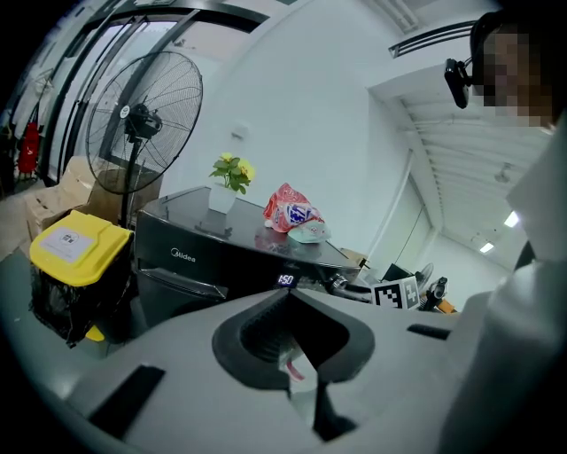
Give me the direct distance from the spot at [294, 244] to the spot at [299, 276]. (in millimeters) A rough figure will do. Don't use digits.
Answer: ninety-nine millimetres
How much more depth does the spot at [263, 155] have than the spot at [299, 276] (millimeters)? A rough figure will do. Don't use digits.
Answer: five hundred ninety-one millimetres
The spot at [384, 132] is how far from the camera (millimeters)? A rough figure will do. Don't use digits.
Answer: one thousand one hundred forty-five millimetres
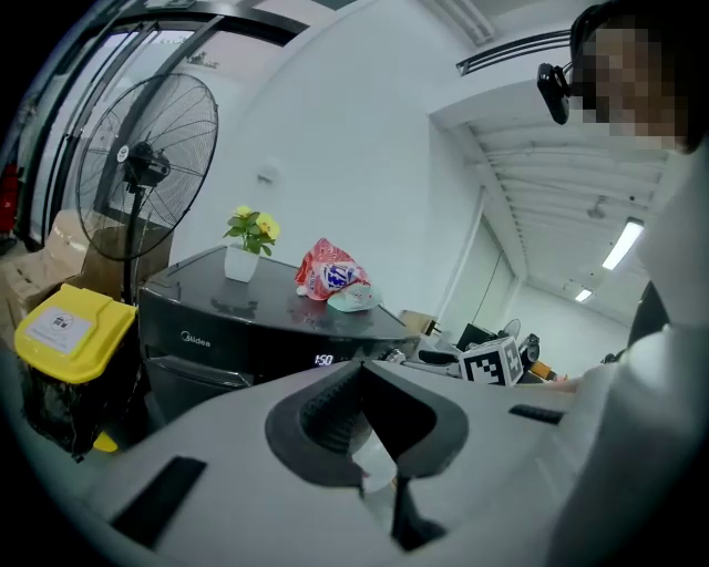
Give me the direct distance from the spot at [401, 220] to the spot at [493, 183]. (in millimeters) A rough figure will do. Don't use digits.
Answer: one thousand six hundred forty-two millimetres
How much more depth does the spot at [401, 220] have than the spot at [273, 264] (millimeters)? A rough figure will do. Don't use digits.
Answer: six hundred thirty-four millimetres
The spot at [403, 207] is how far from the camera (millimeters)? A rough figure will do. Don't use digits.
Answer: one thousand one hundred eighty-eight millimetres
